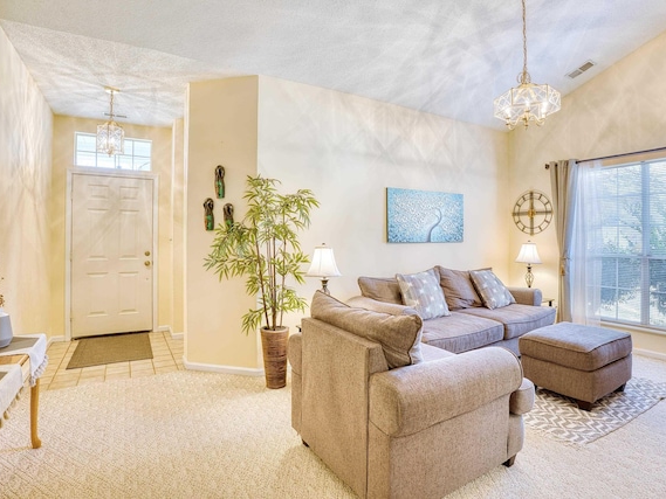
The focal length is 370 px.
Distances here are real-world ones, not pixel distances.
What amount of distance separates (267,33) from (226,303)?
235cm

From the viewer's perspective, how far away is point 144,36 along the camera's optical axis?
2829 millimetres

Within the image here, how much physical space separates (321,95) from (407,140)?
1211mm

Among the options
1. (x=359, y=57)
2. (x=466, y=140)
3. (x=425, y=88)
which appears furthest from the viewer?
(x=466, y=140)

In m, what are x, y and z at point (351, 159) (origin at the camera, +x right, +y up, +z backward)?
(0.20, 0.96, -3.92)

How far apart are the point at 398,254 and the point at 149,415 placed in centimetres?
285

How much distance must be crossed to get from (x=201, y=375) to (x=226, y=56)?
283 cm

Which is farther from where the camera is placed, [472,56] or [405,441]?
[472,56]

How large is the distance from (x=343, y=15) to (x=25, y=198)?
10.7ft

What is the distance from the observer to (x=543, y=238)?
483 centimetres

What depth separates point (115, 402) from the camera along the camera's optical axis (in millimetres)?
2859

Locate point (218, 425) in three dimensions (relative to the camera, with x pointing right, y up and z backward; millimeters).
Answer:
(-771, -1192, -2490)

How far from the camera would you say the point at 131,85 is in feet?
11.9

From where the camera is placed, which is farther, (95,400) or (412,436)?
(95,400)

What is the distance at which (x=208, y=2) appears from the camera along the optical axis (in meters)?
2.60

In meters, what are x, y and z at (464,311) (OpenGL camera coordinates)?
(1.39, -0.66, -3.86)

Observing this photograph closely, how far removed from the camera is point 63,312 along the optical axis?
178 inches

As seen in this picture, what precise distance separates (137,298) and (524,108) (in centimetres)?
484

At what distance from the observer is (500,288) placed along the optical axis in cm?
418

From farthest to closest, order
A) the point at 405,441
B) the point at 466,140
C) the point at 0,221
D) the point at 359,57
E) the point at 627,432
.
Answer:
the point at 466,140, the point at 359,57, the point at 0,221, the point at 627,432, the point at 405,441

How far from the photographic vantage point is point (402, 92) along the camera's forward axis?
13.2ft

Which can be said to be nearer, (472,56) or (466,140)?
(472,56)

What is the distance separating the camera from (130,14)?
264 cm
